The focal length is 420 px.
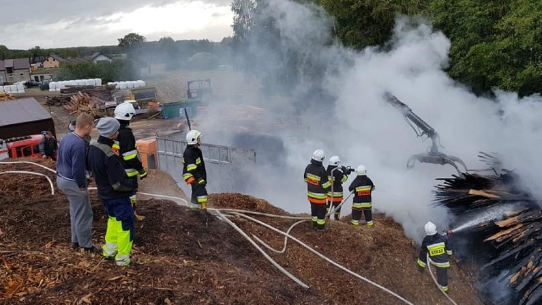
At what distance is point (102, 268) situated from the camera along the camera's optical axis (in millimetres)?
4579

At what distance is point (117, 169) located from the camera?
4.54 meters

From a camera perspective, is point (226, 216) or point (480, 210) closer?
point (226, 216)

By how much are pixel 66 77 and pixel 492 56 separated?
52.4 metres

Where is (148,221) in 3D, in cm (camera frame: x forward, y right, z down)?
(613, -178, 100)

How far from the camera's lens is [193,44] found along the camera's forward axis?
233 ft

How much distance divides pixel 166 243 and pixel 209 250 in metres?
0.59

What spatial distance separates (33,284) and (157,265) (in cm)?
124

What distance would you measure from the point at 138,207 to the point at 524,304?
21.6 feet

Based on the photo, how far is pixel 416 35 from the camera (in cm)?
1761

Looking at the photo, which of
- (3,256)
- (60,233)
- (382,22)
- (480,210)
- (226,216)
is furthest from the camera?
(382,22)

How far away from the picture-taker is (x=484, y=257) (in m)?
8.26

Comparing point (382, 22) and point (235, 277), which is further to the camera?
point (382, 22)

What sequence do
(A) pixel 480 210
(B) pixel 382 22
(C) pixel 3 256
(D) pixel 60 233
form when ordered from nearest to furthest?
(C) pixel 3 256
(D) pixel 60 233
(A) pixel 480 210
(B) pixel 382 22

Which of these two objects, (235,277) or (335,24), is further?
(335,24)

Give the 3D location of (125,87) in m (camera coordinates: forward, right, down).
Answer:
(43.35, -14.98, -6.68)

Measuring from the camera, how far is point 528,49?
15.0m

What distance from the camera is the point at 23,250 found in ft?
16.4

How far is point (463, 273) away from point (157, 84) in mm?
44097

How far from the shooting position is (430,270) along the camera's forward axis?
758cm

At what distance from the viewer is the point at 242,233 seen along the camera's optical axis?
650 cm

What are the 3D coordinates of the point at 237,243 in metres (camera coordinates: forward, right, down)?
(6.38, -0.51, 1.37)

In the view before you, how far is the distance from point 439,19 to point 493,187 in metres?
10.6
